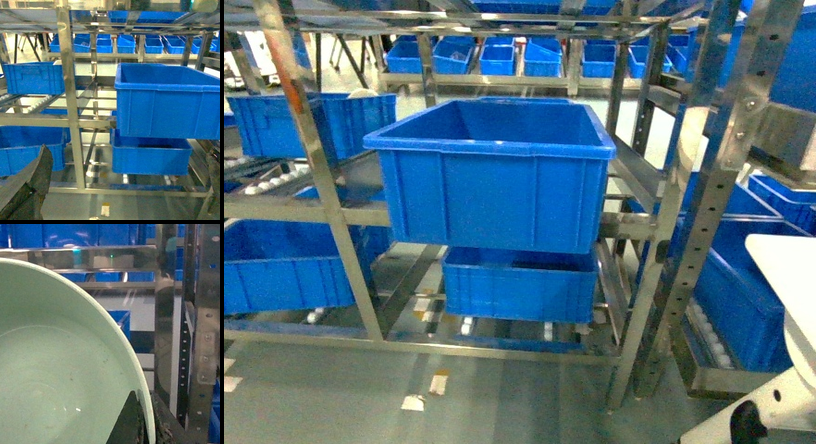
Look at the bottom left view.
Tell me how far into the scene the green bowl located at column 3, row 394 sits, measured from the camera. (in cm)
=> 13.6 centimetres.
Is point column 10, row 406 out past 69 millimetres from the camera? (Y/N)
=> Y.
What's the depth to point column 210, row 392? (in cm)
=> 67.2 centimetres.
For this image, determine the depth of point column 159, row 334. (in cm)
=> 61.8 centimetres.
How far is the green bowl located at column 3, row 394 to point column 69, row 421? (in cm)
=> 3.4 centimetres.
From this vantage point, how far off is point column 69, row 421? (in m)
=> 0.128 metres.
